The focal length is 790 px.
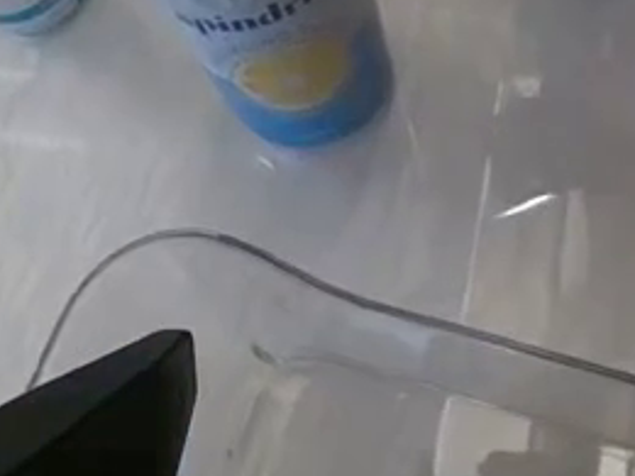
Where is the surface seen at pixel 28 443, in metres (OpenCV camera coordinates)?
(-0.026, 0.018, 0.074)

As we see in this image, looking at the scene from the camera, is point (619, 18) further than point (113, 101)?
No

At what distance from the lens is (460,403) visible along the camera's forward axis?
27.6cm

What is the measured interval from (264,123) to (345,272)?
6.3cm

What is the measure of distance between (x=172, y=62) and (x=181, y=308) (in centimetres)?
10.8

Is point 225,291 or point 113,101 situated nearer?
point 225,291

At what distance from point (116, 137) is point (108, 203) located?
29mm

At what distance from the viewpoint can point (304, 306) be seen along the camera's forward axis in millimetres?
299

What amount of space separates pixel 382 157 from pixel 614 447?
0.448 feet

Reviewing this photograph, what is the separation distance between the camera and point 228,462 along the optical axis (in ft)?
0.948

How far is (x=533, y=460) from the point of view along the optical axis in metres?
0.265

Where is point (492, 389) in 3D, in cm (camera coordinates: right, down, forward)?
(6.2, 5.3, 27.5)

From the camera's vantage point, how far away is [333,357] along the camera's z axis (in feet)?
0.955

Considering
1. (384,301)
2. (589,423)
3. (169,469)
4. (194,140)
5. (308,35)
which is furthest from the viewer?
(194,140)

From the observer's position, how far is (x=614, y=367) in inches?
10.53

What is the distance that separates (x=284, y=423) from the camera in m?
0.288

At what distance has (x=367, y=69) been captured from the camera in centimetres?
28.3

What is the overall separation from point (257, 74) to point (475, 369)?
0.126m

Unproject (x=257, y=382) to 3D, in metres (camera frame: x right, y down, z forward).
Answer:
(-0.021, 0.053, 0.295)

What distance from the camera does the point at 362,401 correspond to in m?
0.284

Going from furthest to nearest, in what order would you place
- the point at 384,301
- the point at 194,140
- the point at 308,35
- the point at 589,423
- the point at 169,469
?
1. the point at 194,140
2. the point at 384,301
3. the point at 589,423
4. the point at 308,35
5. the point at 169,469
